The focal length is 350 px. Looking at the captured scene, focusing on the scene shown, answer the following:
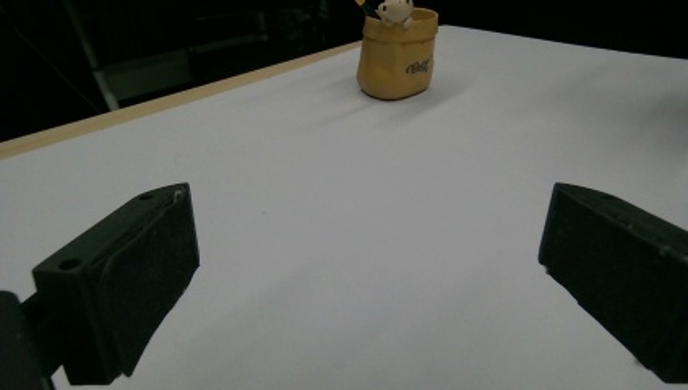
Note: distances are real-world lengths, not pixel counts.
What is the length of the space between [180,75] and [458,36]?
4.199 ft

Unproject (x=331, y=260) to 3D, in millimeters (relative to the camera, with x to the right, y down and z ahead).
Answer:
(-7, 37, 202)

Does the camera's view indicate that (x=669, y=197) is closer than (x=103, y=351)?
No

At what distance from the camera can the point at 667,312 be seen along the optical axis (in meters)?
0.061

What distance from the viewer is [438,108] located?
1.188ft

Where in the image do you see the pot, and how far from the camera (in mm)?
(396,52), 348 mm

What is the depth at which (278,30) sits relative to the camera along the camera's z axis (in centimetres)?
158.0

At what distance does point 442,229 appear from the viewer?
0.719 ft

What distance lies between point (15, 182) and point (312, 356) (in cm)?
28.4

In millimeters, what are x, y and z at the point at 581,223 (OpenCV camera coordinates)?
(51, 6, 76)

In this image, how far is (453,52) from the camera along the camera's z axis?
20.20 inches

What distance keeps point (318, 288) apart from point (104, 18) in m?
1.524

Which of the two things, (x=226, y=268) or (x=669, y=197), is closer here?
(x=226, y=268)

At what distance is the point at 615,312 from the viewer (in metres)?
0.069

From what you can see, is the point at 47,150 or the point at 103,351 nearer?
the point at 103,351

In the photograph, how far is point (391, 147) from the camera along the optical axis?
303 millimetres

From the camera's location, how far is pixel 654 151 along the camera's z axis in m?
0.283

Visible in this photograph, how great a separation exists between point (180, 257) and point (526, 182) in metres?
0.244
